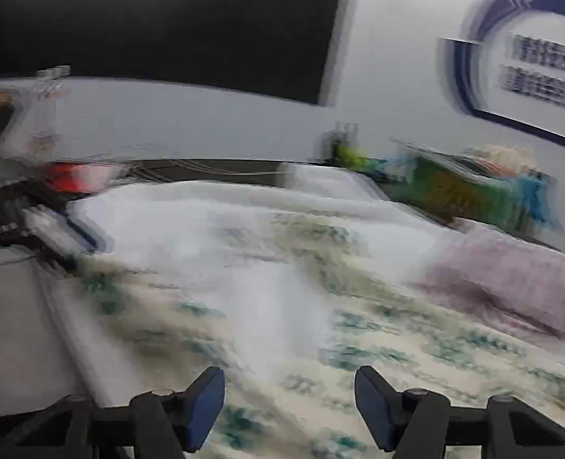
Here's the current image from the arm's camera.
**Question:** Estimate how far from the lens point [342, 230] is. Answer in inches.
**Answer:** Close to 16.0 inches.

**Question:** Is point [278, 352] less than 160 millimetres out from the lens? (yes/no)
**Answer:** no

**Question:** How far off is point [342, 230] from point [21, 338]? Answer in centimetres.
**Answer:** It's about 125.6 centimetres.

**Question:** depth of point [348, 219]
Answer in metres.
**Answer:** Estimated at 0.662 metres.

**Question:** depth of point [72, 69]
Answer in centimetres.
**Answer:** 163.6 centimetres, roughly.

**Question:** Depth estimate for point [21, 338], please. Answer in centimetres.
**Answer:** Approximately 110.8 centimetres.

